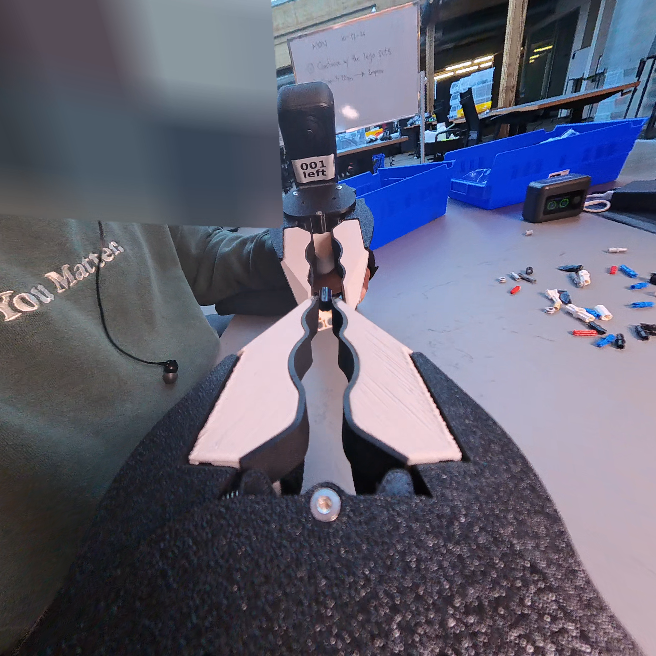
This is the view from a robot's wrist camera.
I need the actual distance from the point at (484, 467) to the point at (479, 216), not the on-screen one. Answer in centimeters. Close to 62.1 cm.
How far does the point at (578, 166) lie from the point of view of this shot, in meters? 0.538 m.
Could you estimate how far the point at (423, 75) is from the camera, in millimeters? It's about 2011 mm away.
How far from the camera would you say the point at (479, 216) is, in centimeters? I'd say 55.7 cm.
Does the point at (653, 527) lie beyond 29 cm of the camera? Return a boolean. False
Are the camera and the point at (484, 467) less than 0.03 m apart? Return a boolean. False
